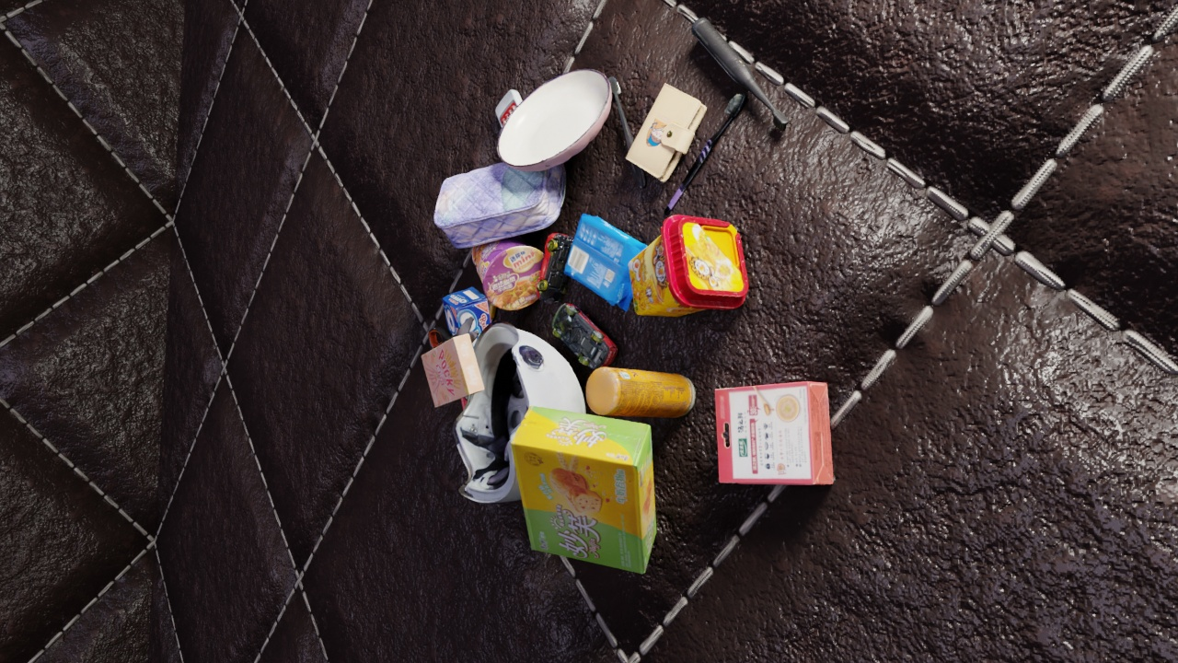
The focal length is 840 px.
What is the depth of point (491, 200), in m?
1.252
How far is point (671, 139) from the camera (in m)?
1.128
